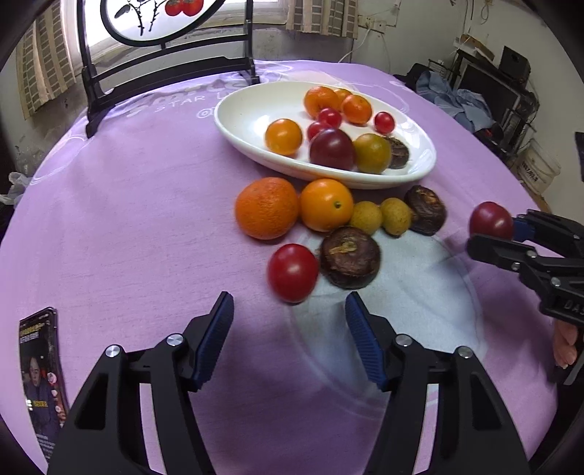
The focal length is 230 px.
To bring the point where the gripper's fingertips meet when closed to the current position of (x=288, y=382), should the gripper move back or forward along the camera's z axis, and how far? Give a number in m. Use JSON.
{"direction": "back", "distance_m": 0.026}

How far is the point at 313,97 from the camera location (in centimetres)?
23.2

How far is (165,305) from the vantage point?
123 millimetres

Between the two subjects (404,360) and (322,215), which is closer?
(404,360)

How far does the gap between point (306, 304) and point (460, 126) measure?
0.554 m

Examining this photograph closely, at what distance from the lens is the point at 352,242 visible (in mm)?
138

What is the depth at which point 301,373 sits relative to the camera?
10.7 cm

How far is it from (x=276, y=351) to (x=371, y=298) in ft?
0.224

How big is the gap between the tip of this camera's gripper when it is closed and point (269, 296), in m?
0.012

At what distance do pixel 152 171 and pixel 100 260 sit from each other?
10.6 centimetres

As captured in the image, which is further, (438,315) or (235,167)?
(235,167)

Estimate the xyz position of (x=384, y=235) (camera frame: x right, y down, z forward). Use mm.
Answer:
(76, -4, 166)

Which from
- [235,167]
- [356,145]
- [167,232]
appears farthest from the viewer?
[235,167]

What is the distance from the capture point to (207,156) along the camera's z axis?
209 mm

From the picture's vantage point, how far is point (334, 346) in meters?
0.117

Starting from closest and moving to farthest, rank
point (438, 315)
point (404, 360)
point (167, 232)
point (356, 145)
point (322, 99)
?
point (404, 360) < point (438, 315) < point (167, 232) < point (356, 145) < point (322, 99)

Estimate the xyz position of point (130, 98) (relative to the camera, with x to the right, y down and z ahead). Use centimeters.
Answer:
(-35.3, -31.7, 33.3)

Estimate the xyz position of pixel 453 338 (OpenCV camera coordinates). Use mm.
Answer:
(117, 69, 116)

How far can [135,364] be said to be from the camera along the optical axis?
0.201 feet

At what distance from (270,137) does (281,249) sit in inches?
4.23

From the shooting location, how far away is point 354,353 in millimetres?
115

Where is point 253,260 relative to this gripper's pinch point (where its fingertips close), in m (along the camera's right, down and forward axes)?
(-0.023, -0.022, 0.017)

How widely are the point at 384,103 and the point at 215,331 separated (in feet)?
1.166

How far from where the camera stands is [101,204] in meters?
0.164

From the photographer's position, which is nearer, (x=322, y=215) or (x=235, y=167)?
(x=322, y=215)

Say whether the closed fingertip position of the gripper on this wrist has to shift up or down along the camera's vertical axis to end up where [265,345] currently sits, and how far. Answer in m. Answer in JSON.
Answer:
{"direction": "down", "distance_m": 0.024}

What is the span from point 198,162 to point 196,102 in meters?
0.174
